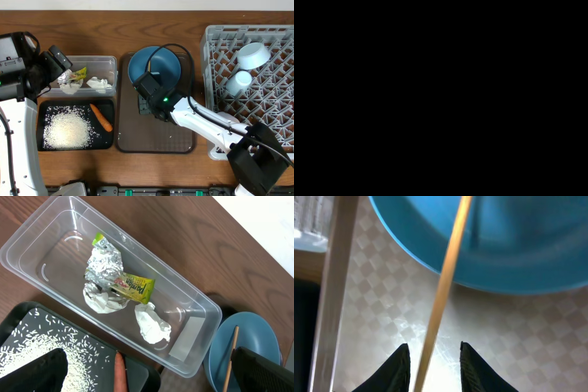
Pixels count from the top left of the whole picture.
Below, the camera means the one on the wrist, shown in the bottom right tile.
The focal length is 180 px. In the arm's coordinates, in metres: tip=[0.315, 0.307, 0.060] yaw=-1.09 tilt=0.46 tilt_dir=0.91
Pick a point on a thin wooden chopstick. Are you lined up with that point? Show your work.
Thin wooden chopstick: pixel (449, 272)
Going straight down, the gripper lands at: (446, 331)
Offset right in the picture ≈ 0.009 m
Offset up in the picture ≈ 0.046 m
Picture right, in the arm's axes = (cos(yaw), sin(yaw)) = (cos(-1.09), sin(-1.09)) = (0.462, -0.887)
Picture up, in the arm's axes = (-sin(yaw), cos(yaw)) = (0.887, 0.462)
Move = offset right · picture right + offset up · picture up = 0.009 · (0.462, -0.887) + 0.046 · (0.887, 0.462) = (0.045, 0.013) m
Target = tip + move = (0.315, 0.307) + (0.045, 0.013) = (0.360, 0.320) m
Length of the move = √(0.045² + 0.013²) = 0.047 m
Lined up (within 0.02 m)? 0.047 ≥ 0.02, so no
